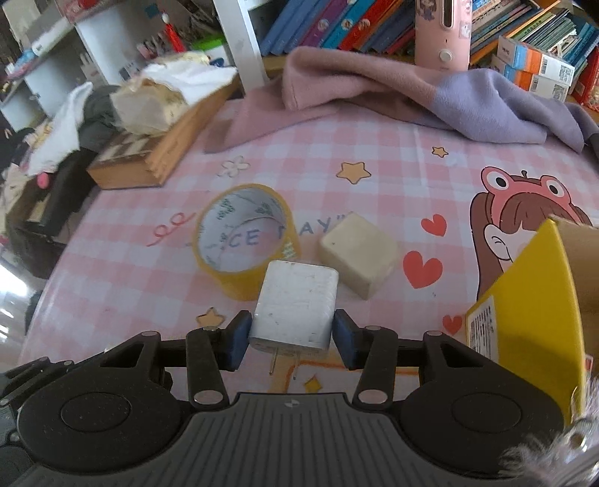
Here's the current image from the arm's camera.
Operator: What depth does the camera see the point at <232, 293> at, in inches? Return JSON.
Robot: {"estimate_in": 8.6}
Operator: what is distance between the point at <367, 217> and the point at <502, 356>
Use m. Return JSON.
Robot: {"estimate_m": 0.168}
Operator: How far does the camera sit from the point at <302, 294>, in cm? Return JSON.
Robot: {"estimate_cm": 13.5}
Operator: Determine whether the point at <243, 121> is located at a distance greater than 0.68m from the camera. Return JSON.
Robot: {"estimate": false}
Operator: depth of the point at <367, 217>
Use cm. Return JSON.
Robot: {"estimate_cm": 24.8}
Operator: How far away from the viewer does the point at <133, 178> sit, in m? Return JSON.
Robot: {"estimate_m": 0.330}
